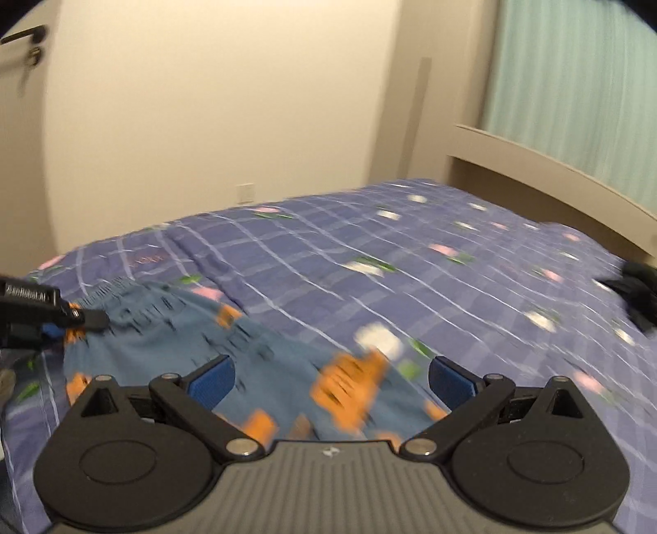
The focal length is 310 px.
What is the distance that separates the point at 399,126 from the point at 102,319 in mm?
1933

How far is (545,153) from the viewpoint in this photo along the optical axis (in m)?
1.526

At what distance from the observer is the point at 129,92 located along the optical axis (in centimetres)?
75.2

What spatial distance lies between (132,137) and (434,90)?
5.289ft

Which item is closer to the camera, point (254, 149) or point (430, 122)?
point (254, 149)

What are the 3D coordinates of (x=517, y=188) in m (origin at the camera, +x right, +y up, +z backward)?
(1.086, 0.577, -1.486)

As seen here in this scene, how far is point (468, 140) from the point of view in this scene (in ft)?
4.888

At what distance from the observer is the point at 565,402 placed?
0.068 meters

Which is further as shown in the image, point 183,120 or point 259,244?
point 183,120

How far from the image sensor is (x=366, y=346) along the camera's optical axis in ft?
0.933

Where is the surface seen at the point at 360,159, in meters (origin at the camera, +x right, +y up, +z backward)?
(0.186, 0.838, -1.877)

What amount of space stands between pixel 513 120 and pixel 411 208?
164.3 cm

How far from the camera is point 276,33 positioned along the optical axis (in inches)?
39.78

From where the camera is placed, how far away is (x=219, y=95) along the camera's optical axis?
1.029m

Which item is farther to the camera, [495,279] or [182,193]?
[182,193]

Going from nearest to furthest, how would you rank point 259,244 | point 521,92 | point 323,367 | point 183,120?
point 323,367
point 259,244
point 183,120
point 521,92

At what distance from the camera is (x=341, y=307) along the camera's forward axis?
0.332 meters

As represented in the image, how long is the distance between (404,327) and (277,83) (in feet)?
4.457

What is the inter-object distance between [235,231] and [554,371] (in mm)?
474

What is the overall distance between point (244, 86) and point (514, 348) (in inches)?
53.44

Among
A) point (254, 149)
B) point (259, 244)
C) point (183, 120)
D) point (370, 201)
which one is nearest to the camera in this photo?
point (259, 244)

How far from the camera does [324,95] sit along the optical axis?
1402mm

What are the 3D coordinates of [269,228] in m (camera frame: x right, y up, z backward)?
(-0.099, 0.091, -0.467)
